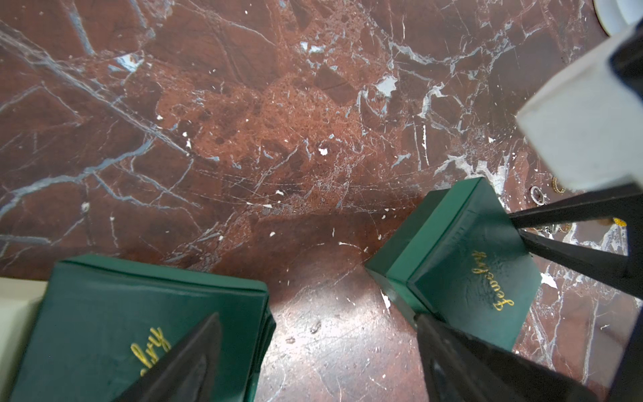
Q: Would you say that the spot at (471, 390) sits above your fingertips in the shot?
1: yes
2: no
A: 2
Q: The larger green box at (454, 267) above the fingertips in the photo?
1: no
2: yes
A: 2
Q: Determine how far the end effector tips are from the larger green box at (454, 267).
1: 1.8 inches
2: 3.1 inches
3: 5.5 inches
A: 2
